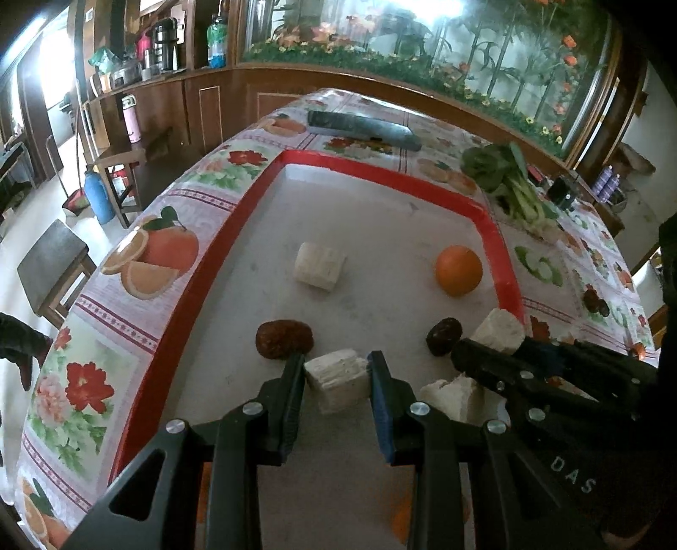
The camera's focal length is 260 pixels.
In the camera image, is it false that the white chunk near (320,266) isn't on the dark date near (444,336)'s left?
yes
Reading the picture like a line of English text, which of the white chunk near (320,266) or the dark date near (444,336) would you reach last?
the dark date
